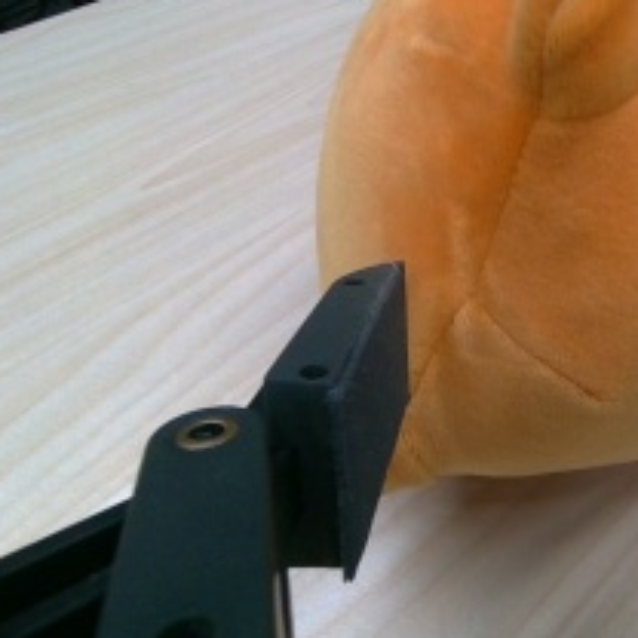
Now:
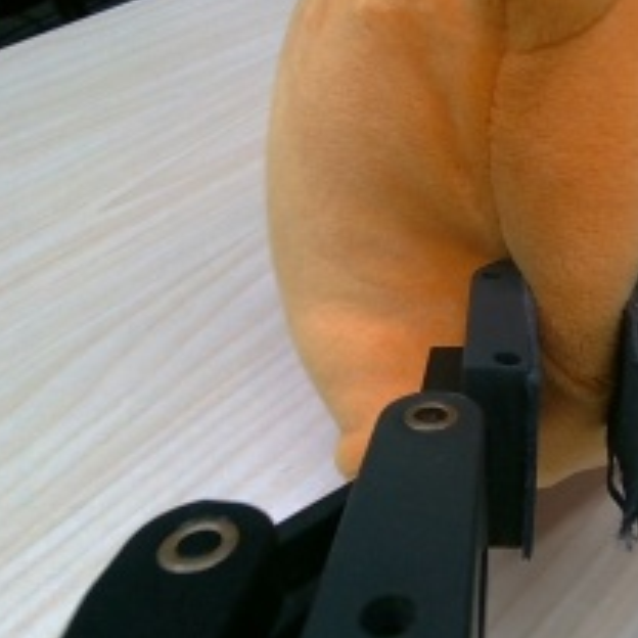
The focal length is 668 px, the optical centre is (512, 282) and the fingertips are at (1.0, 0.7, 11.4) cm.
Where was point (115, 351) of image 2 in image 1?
[162, 326]
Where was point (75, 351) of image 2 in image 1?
[122, 325]
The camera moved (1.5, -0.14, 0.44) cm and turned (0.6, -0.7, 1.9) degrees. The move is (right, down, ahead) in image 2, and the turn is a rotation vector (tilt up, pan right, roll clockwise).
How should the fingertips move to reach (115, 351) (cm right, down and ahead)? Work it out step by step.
Same point in image 1: (162, 326)
Lens distortion: small
Corrected for the turn = (162, 326) rotated by (-0.6, 0.7, -1.9) degrees = (174, 344)
Shift in x = 174 − 115 = 59 px
Pixels from centre = 174 − 512 = -338 px
Depth = (focal length × move right − pixels from centre × move ahead) / shift = (668 × 1.5 − (-338) × 0.44) / 59 = (1002 − (-148.72)) / 59 = 1150.72 / 59 = 19.5 cm
Right of the camera = (x − centre x) × depth / focal length = (115 − 512) × 19.5 / 668 = -11.6 cm
Down from the camera = (y − centre y) × depth / focal length = (351 − 282) × 19.5 / 668 = 2.0 cm
Offset = (right, down, depth) − fingertips = (-11.6, 2.0, 19.5) − (1.0, 0.7, 11.4) = (-12.6, 1.3, 8.1) cm
Between the fingers? no
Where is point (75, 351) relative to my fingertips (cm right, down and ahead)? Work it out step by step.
Same point in image 1: (122, 325)
Lens distortion: small
Corrected for the turn = (122, 325) rotated by (-0.6, 0.7, -1.9) degrees = (134, 344)
Shift in x = 134 − 75 = 59 px
Pixels from centre = 134 − 512 = -378 px
Depth = (focal length × move right − pixels from centre × move ahead) / shift = (668 × 1.5 − (-378) × 0.44) / 59 = (1002 − (-166.32)) / 59 = 1168.32 / 59 = 19.8 cm
Right of the camera ≈ -13.1 cm
Down from the camera ≈ 2.1 cm
Offset = (right, down, depth) − fingertips = (-13.1, 2.1, 19.8) − (1.0, 0.7, 11.4) = (-14.1, 1.4, 8.4) cm
Between the fingers? no
